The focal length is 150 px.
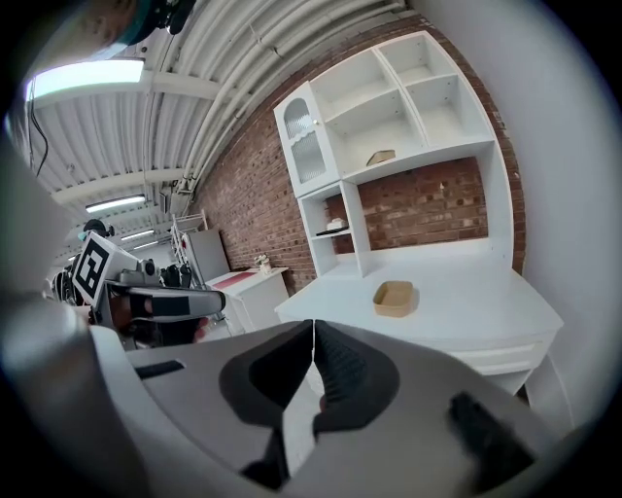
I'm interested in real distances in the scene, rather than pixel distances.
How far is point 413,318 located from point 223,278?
211.7 centimetres

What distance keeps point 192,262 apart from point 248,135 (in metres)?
2.047

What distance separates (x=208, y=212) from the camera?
104.98 inches

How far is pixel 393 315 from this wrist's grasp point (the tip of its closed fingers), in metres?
0.423

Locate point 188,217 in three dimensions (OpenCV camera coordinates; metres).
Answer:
(-2.701, -0.669, 2.633)

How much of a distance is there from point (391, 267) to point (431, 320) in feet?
1.502

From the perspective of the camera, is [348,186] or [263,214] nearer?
[348,186]

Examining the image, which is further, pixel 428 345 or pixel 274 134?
pixel 274 134

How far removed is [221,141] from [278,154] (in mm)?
1127

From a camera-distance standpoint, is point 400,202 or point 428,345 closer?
point 428,345

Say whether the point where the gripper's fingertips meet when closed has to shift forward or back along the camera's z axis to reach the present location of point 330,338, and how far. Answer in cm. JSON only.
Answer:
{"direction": "back", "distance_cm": 2.2}

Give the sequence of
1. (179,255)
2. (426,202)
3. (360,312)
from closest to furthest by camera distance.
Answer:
1. (360,312)
2. (426,202)
3. (179,255)

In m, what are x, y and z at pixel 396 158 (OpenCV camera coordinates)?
(0.355, -0.377, 0.511)

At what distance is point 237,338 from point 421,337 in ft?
1.417

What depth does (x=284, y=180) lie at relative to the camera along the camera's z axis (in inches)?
51.63

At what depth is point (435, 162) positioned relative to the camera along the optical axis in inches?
22.53

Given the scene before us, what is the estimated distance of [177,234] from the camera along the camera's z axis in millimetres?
2244

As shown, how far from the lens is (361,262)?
74.5cm

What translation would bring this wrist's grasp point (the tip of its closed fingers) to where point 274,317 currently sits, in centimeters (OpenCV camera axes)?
(-35.0, 62.1, 121.6)

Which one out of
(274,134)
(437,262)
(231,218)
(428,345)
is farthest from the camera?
(231,218)

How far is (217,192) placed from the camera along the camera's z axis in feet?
7.278

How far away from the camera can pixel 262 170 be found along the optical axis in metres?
1.445

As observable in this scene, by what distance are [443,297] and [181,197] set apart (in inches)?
179.71

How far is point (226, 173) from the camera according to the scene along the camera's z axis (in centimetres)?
190.9

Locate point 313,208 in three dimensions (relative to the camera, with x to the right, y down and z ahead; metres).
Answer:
(0.013, -0.256, 0.940)

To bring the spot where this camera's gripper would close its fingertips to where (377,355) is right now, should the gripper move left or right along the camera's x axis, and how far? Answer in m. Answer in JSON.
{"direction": "right", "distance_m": 0.037}

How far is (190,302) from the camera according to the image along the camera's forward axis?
0.124 metres
